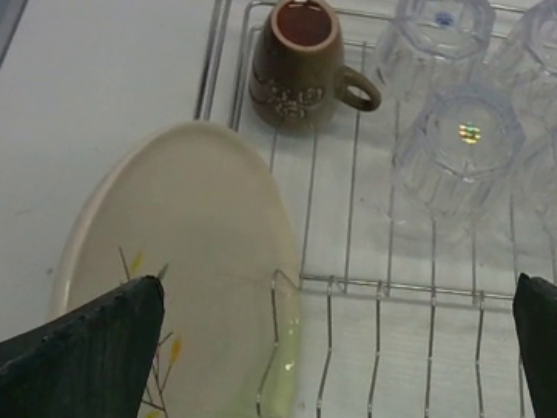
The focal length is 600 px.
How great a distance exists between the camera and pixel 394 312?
41.9 cm

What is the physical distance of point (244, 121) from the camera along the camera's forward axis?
47.0 cm

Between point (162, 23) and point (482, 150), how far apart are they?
286 millimetres

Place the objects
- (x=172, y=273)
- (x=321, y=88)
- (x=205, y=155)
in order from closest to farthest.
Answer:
(x=172, y=273), (x=205, y=155), (x=321, y=88)

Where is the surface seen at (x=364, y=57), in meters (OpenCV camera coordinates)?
(0.071, -0.124, 0.489)

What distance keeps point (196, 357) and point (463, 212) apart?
0.644 ft

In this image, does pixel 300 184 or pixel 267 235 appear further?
pixel 300 184

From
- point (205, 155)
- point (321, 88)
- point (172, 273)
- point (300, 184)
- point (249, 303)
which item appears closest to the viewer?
point (172, 273)

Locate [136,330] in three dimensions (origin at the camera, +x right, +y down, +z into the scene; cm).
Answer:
(-3.1, 2.7, 13.8)

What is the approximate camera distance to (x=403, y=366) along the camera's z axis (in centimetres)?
40.5

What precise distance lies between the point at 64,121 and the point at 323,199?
0.653 feet

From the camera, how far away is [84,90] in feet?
1.570

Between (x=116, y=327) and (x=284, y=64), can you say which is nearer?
(x=116, y=327)

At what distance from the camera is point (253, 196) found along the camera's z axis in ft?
1.139

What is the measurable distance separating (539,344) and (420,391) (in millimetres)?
296

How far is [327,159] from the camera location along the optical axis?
459mm

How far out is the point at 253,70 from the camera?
1.345 feet

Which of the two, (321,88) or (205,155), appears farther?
(321,88)

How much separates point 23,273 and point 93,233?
223 mm

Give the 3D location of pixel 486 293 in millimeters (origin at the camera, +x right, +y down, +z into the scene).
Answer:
(151, 62, 420)

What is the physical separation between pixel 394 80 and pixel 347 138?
0.234 feet

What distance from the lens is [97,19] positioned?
0.502 meters

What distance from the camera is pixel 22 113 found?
1.546 feet
